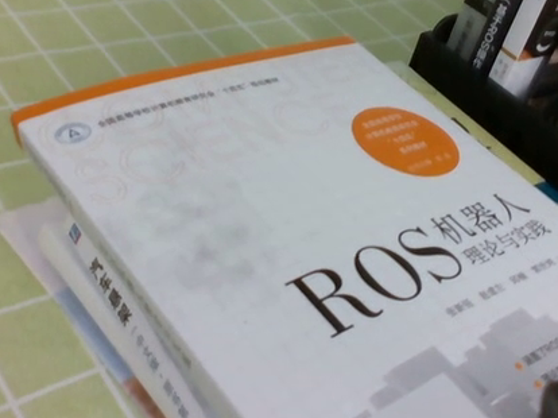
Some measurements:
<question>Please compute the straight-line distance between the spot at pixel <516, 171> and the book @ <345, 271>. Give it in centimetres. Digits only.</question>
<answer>14.5</answer>
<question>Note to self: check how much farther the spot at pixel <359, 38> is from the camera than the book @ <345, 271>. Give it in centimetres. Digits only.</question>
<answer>30.8</answer>
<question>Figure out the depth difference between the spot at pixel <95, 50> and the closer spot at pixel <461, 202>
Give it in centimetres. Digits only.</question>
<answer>16.7</answer>
